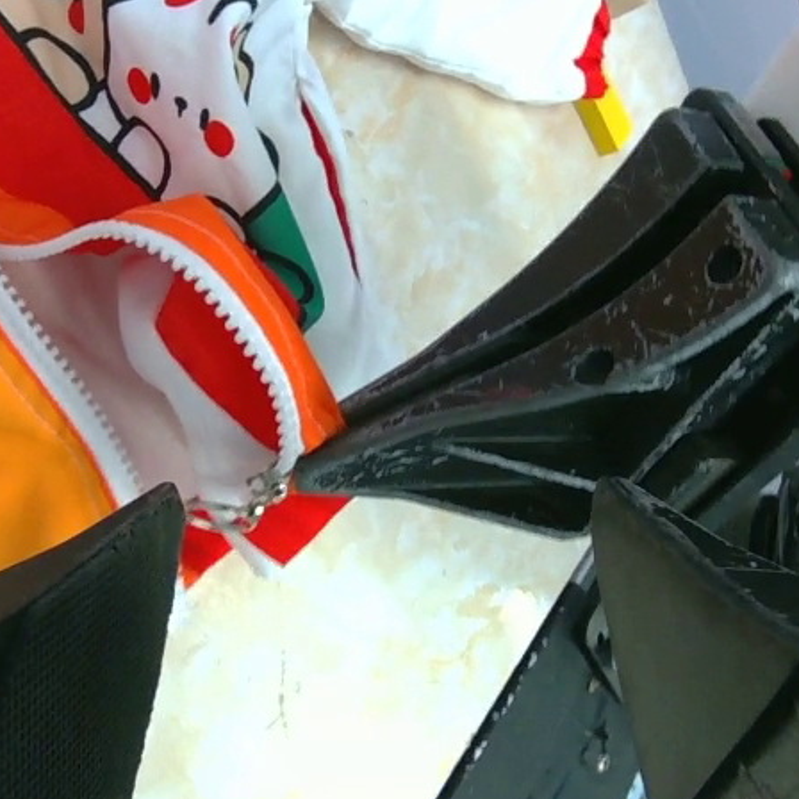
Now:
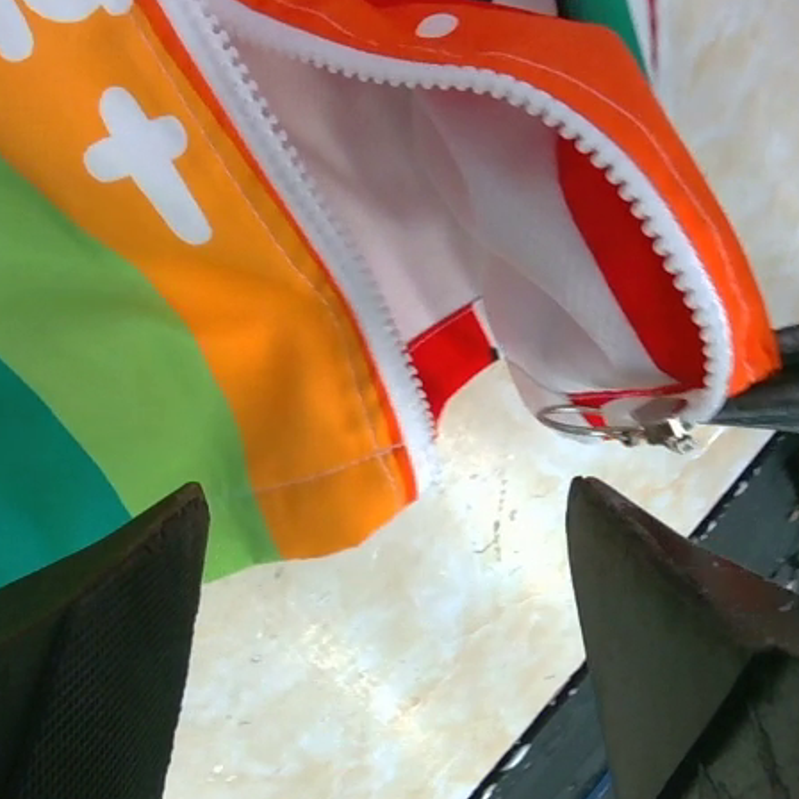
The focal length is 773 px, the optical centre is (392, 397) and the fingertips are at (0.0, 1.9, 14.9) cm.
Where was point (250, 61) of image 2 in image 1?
[4, 264]
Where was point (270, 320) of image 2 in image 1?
[17, 468]
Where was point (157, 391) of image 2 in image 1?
out of view
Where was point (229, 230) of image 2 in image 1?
out of view
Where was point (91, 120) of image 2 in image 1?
out of view
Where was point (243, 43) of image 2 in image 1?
out of view
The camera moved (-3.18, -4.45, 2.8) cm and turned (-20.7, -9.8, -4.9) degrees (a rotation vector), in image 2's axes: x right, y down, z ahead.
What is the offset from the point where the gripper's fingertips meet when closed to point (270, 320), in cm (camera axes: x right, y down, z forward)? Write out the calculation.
In image 1: (17, 468)
Lens distortion: small
Corrected for the turn = (17, 468) rotated by (20.7, 9.8, 4.9) degrees = (167, 161)
Parallax in y = 161 − 320 = -159 px
Pixels from centre = 161 − 397 = -236 px
Depth = (focal length × move down − pixels from centre × move ahead) ÷ parallax = (773 × (-4.45) − (-236) × 2.8) ÷ (-159) = (-3439.85 − (-660.8)) ÷ (-159) = -2779.05 ÷ (-159) = 17.5 cm
Right of the camera = (x − centre x) × depth ÷ focal length = (270 − 392) × 17.5 ÷ 773 = -2.8 cm
Down from the camera = (y − centre y) × depth ÷ focal length = (320 − 397) × 17.5 ÷ 773 = -1.7 cm
From the fingertips = (right, down, depth) − fingertips = (-2.8, -1.7, 17.5) − (0.0, 1.9, 14.9) = (-2.8, -3.6, 2.6) cm
Between the fingers? no
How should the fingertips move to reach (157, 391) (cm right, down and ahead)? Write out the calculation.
In image 1: out of view, so can't triangulate
Estimated depth ≈ 17.3 cm
Right of the camera = (x − centre x) × depth ÷ focal length = (157 − 392) × 17.3 ÷ 773 = -5.3 cm
Down from the camera = (y − centre y) × depth ÷ focal length = (391 − 397) × 17.3 ÷ 773 = -0.1 cm
From the fingertips = (right, down, depth) − fingertips = (-5.3, -0.1, 17.3) − (0.0, 1.9, 14.9) = (-5.3, -2.0, 2.4) cm
Between the fingers? no
